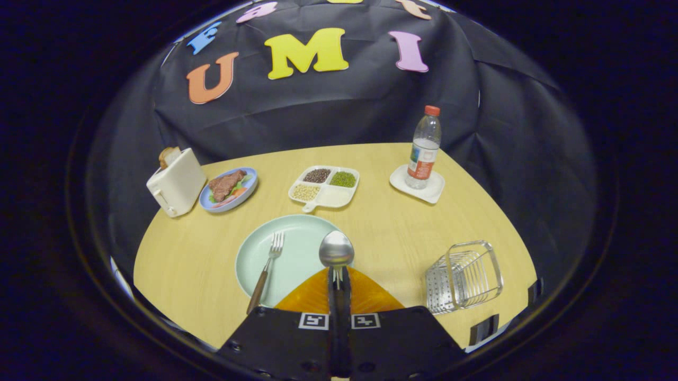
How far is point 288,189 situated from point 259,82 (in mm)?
593

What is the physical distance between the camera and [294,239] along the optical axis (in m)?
0.30

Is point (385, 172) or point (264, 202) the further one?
point (385, 172)

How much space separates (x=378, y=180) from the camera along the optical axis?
45.6 cm

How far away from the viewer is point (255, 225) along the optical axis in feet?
1.10

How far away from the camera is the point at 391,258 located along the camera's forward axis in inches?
10.47

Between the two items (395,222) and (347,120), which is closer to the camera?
(395,222)

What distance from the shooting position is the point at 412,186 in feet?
1.34

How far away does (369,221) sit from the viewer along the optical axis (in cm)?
33.8

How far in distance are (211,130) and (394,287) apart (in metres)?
0.98

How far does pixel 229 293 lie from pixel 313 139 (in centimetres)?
74.7

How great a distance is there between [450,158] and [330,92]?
0.58 metres

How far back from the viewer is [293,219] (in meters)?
0.32

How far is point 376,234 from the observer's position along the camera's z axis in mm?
312

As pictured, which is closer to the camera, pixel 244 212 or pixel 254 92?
pixel 244 212

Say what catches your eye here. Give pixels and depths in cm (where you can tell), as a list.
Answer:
- spoon (336, 249)
- wire cutlery holder (465, 274)
- fork (267, 266): 23.9 cm
- cream toaster (176, 182)
- pale green plate (297, 228): 31.7 cm
- water bottle (424, 148)

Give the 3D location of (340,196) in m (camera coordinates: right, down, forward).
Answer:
(-0.008, 0.007, 0.391)

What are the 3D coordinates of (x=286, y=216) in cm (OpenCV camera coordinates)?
(-11.0, 5.0, 31.5)
